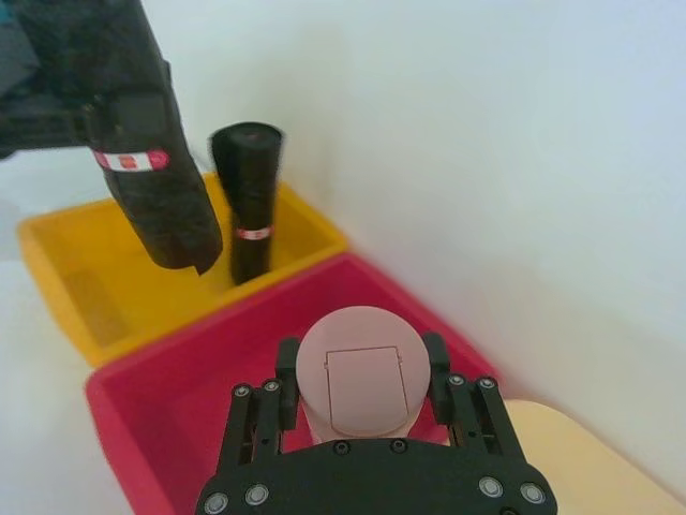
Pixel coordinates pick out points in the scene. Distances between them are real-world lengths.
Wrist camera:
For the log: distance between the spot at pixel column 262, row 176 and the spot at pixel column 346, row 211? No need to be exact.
10 centimetres.
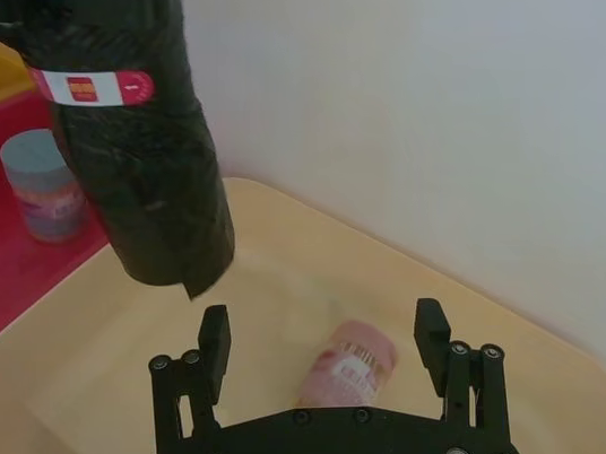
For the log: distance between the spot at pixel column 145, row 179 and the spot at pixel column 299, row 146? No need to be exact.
21 centimetres.
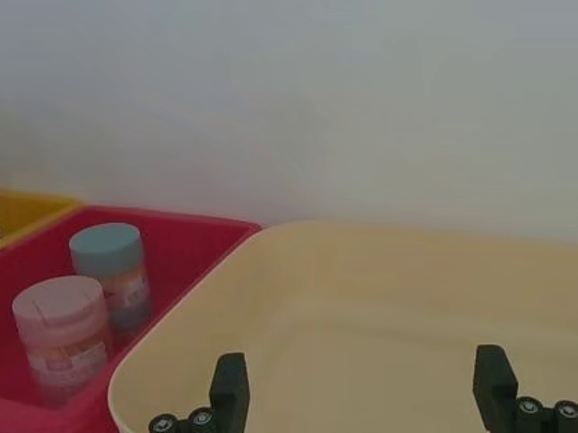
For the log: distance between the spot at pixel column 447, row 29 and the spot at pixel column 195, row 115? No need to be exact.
21 centimetres.
